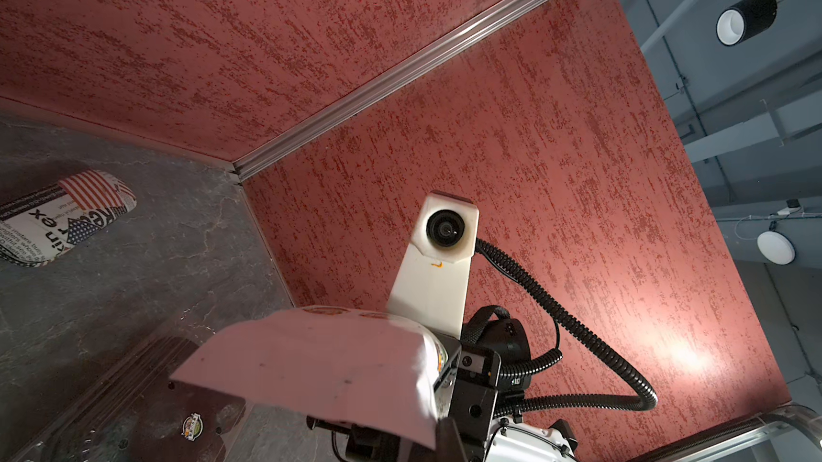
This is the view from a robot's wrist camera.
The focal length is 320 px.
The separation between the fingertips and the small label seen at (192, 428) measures 37.1 cm.
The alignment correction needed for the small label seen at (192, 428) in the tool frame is 25.5 cm left and 21.8 cm down.
